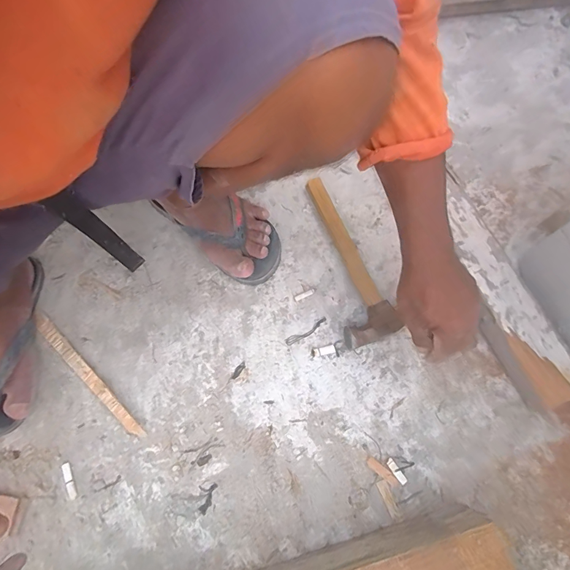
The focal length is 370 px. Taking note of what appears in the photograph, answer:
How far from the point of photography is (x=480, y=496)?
1.472 ft

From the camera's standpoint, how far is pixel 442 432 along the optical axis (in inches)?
18.70

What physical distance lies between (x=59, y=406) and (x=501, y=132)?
0.791 metres

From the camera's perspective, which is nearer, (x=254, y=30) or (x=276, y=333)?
(x=254, y=30)

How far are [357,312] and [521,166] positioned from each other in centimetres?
37.6

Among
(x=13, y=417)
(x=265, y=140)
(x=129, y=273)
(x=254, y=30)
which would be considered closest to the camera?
(x=254, y=30)

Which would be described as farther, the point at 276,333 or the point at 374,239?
the point at 374,239

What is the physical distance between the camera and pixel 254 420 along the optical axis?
475 millimetres

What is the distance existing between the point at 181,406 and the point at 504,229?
531 millimetres

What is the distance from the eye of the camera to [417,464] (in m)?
0.461

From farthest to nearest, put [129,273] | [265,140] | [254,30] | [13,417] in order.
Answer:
[129,273] > [13,417] > [265,140] > [254,30]

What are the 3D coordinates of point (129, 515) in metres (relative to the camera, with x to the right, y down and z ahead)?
(-0.181, 0.268, 0.437)

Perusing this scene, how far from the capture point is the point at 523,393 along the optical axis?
0.492 meters

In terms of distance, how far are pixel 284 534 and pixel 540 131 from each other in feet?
2.381

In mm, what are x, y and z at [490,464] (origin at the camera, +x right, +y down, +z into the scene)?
(254, 222, 463)

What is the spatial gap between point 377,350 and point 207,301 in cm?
24.4

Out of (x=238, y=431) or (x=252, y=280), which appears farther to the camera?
(x=252, y=280)

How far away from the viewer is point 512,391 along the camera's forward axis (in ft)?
1.617

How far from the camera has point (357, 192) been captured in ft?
1.962

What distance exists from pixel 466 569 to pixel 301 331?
301 mm

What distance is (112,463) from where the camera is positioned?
454 mm

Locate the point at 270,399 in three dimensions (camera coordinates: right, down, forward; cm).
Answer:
(-1.9, 14.8, 48.5)

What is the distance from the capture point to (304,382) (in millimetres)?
493
